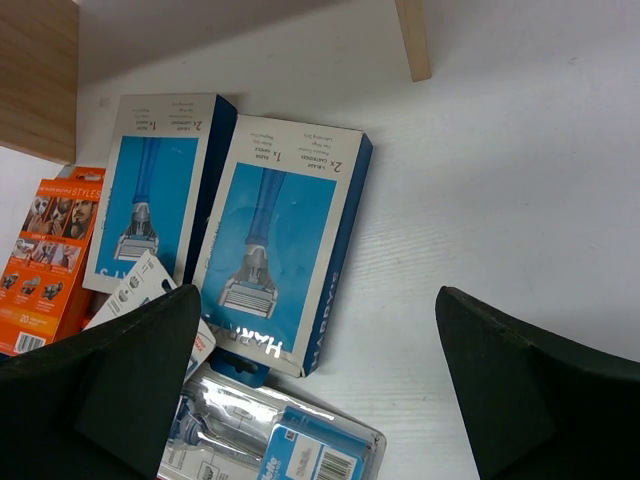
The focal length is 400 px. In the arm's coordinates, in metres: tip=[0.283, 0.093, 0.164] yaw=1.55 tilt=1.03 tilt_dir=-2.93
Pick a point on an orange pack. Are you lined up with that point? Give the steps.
Orange pack: pixel (45, 299)
Spot straight below the gripper: (391, 287)
Offset right in the image ≈ -0.311 m
Offset up in the image ≈ -0.013 m
Image right, in the arm's axes = (cos(yaw), sin(yaw)) = (cos(1.55), sin(1.55)) = (0.021, 1.000)
Image up, in the arm's axes = (-sin(yaw), cos(yaw)) = (-1.000, 0.021)
Move = offset right × image right + offset up × image up = -0.311 × (0.021, 1.000) + (-0.013) × (-1.000, 0.021) = (0.006, -0.311) m
Target = tip + move = (0.283, 0.093) + (0.006, -0.311) = (0.289, -0.218) m
Length of the move = √(0.006² + (-0.311)²) = 0.311 m
Lined up (within 0.02 m)? 0.311 ≥ 0.02, so no
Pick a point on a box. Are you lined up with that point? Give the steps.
Box: pixel (172, 139)
Spot straight below the gripper: (391, 287)
Offset right in the image ≈ -0.187 m
Offset up in the image ≈ 0.130 m
Image right, in the arm's axes = (cos(yaw), sin(yaw)) = (cos(1.55), sin(1.55)) = (0.021, 1.000)
Image up, in the arm's axes = (-sin(yaw), cos(yaw)) = (-1.000, 0.021)
Move = offset right × image right + offset up × image up = -0.187 × (0.021, 1.000) + 0.130 × (-1.000, 0.021) = (-0.134, -0.184) m
Target = tip + move = (0.283, 0.093) + (-0.134, -0.184) = (0.149, -0.091) m
Length of the move = √((-0.134)² + (-0.184)²) = 0.228 m
Lined up (within 0.02 m)? 0.228 ≥ 0.02, so no
